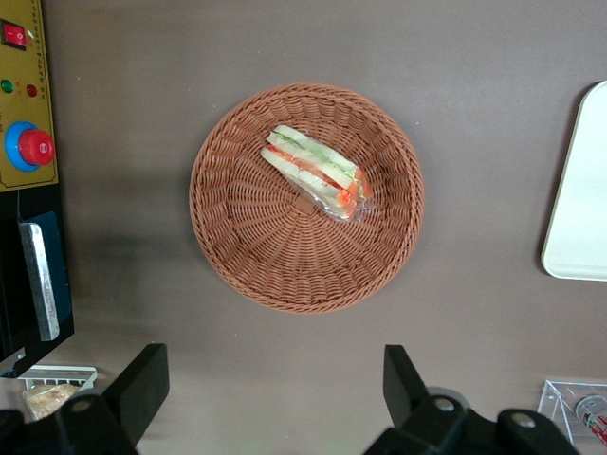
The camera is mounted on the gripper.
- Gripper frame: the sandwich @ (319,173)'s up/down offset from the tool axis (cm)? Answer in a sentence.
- According to the wrist camera, the sandwich @ (319,173) sits relative to the claw's center line at 7.5 centimetres up.
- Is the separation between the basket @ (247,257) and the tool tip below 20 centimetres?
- nope
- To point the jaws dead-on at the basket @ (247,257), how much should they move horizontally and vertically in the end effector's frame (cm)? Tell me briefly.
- The gripper should go 7.0 centimetres left and 4.3 centimetres down.
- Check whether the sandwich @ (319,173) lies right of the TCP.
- yep
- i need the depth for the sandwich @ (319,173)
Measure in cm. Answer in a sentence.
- From the viewpoint of this photo, the sandwich @ (319,173) is 39.3 centimetres away.
